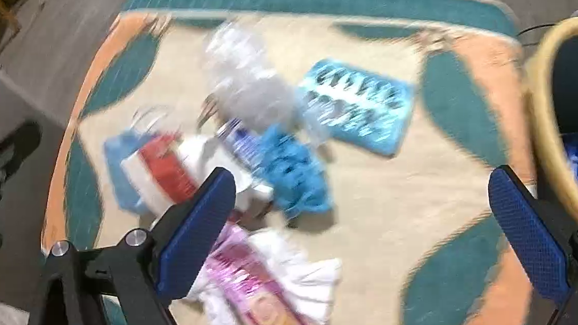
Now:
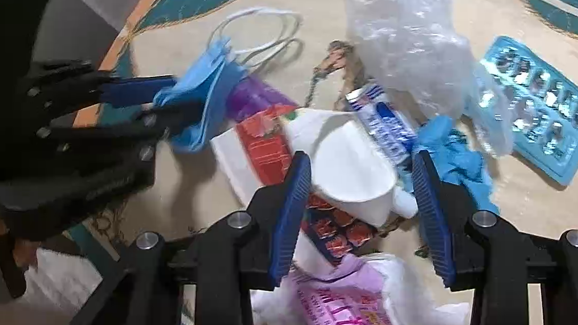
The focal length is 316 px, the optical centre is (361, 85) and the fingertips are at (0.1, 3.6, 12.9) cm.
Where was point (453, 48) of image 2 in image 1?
[265, 80]
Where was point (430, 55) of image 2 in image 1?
[253, 89]
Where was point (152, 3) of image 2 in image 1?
[86, 97]
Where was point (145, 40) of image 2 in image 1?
[88, 125]
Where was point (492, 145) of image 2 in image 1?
[313, 138]
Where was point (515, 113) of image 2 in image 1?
[336, 111]
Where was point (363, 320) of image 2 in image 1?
[255, 276]
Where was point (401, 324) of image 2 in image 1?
[287, 280]
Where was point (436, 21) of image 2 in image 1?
[255, 65]
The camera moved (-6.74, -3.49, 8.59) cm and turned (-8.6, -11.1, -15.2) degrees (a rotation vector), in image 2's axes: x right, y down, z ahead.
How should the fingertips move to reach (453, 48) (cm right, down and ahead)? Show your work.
Match in image 1: (265, 80)
Lens distortion: small
With the camera's turn undone = (265, 80) rotated by (8.6, 11.1, 15.2) degrees = (338, 17)
Shift in x = 338 - 453 = -115 px
Pixels from centre = 338 - 361 = -23 px
Depth = (focal length * move right - pixels from centre * move ahead) / shift = (316 * (-6.74) - (-23) * 8.59) / (-115) = (-2129.84 - (-197.57)) / (-115) = -1932.27 / (-115) = 16.8 cm
Right of the camera ~ 5.1 cm
Down from the camera ~ -2.0 cm
From the fingertips = (right, down, depth) - fingertips = (5.1, -2.0, 16.8) - (0.1, 3.6, 12.9) = (5.0, -5.6, 3.9) cm
Would closing now pinch that exact spot? no
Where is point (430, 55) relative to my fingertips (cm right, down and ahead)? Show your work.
Match in image 1: (253, 89)
Lens distortion: small
With the camera's turn undone = (253, 89) rotated by (8.6, 11.1, 15.2) degrees = (325, 23)
Shift in x = 325 - 430 = -105 px
Pixels from centre = 325 - 361 = -36 px
Depth = (focal length * move right - pixels from centre * move ahead) / shift = (316 * (-6.74) - (-36) * 8.59) / (-105) = (-2129.84 - (-309.24)) / (-105) = -1820.6 / (-105) = 17.3 cm
Right of the camera = (x - centre x) * depth / focal length = (430 - 361) * 17.3 / 316 = 3.8 cm
Down from the camera = (y - centre y) * depth / focal length = (55 - 85) * 17.3 / 316 = -1.6 cm
From the fingertips = (right, down, depth) - fingertips = (3.8, -1.6, 17.3) - (0.1, 3.6, 12.9) = (3.7, -5.2, 4.4) cm
Would closing now pinch that exact spot? no
